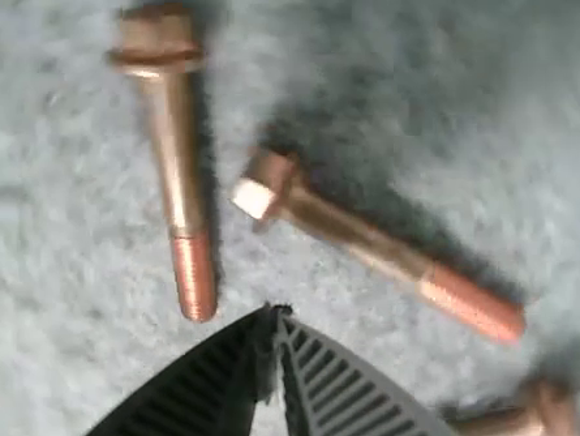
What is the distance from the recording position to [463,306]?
0.448 ft

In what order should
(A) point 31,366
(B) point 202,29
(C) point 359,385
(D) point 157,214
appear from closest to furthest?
(C) point 359,385
(B) point 202,29
(D) point 157,214
(A) point 31,366

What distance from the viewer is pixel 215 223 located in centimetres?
14.2

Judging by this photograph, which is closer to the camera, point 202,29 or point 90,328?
point 202,29

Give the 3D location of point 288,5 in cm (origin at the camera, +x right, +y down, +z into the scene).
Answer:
(0.0, -4.2, 11.8)

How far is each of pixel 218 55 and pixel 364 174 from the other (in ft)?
0.132

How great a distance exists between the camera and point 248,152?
0.133m

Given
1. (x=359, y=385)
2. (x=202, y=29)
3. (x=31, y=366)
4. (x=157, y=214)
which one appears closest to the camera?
(x=359, y=385)

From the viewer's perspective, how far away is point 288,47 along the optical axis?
12.2 centimetres

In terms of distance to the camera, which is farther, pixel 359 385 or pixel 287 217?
pixel 287 217

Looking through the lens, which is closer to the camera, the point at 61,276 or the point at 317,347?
the point at 317,347

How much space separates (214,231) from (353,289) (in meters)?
0.037

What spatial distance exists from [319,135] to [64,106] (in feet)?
0.189

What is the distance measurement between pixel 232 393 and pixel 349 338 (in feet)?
0.173

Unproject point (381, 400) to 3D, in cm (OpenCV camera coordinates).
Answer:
(1.5, 3.1, 9.8)

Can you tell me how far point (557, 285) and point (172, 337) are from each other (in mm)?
98

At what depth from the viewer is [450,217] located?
0.437ft

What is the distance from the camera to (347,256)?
14.1cm

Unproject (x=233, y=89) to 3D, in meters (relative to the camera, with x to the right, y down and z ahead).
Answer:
(-0.012, -0.027, 0.127)

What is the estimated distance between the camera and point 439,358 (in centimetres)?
15.1

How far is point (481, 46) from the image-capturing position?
0.117 m

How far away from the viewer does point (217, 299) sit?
0.151 m

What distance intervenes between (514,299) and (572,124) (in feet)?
0.142
